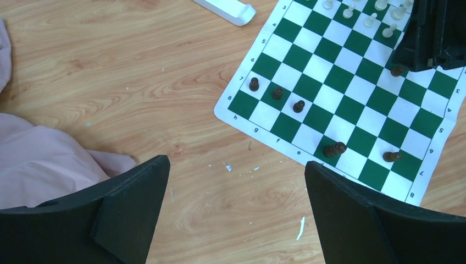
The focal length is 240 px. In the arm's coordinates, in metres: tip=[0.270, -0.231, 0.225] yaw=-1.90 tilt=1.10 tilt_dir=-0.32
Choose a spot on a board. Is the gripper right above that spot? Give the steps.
Board: pixel (317, 55)
Going straight down, the gripper lands at: (238, 178)
Offset right in the picture: about 0.126 m
Offset up in the picture: about 0.201 m
Picture right, in the arm's axes = (cos(yaw), sin(yaw)) = (cos(-1.90), sin(-1.90)) = (-0.323, -0.946)
Picture up, in the arm's axes = (-sin(yaw), cos(yaw)) = (0.946, -0.323)
Move = offset right * picture right + offset up * picture up = 0.126 * (-0.323, -0.946) + 0.201 * (0.946, -0.323) = (0.149, -0.184) m
Target = tip + move = (0.270, -0.231) + (0.149, -0.184) = (0.419, -0.415) m
Length of the move = sqrt(0.149^2 + (-0.184)^2) = 0.237 m
Lined up (within 0.02 m)? 0.237 >= 0.02, so no
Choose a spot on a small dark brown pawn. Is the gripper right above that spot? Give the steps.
Small dark brown pawn: pixel (392, 157)
Going straight down, the gripper lands at: (238, 178)
Offset right in the picture: about 0.221 m
Offset up in the picture: about 0.034 m
Picture right, in the arm's axes = (cos(yaw), sin(yaw)) = (cos(-1.90), sin(-1.90)) = (-0.323, -0.946)
Picture up, in the arm's axes = (-sin(yaw), cos(yaw)) = (0.946, -0.323)
Move = offset right * picture right + offset up * picture up = 0.221 * (-0.323, -0.946) + 0.034 * (0.946, -0.323) = (-0.039, -0.220) m
Target = tip + move = (0.270, -0.231) + (-0.039, -0.220) = (0.231, -0.451) m
Length of the move = sqrt((-0.039)^2 + (-0.220)^2) = 0.223 m
Lined up (within 0.02 m)? 0.223 >= 0.02, so no
